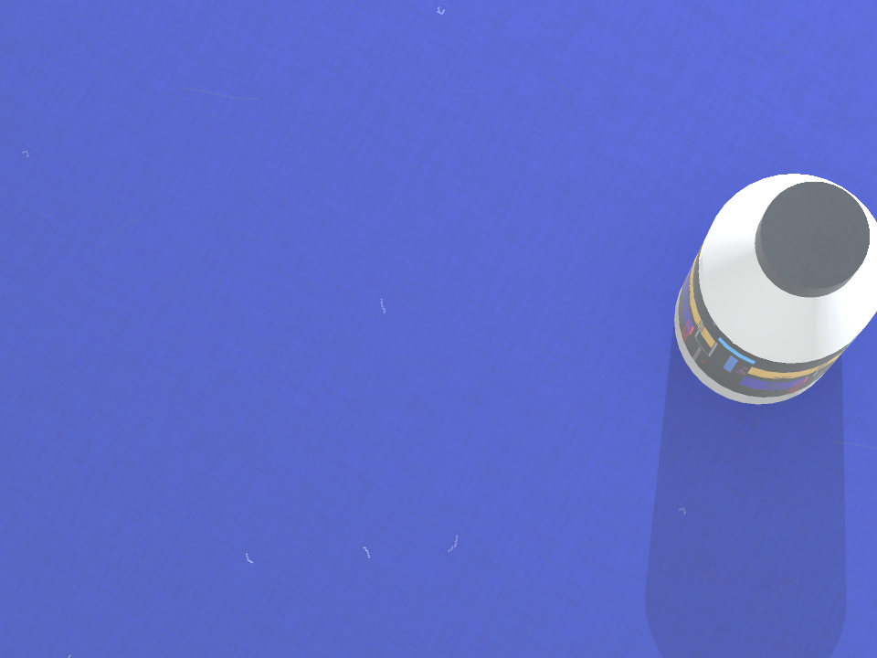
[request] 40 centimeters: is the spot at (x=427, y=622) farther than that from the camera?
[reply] Yes.
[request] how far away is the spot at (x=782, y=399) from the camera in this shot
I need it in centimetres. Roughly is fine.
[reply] About 90 centimeters.
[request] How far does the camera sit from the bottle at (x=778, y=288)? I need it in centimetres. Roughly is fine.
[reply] About 79 centimeters.
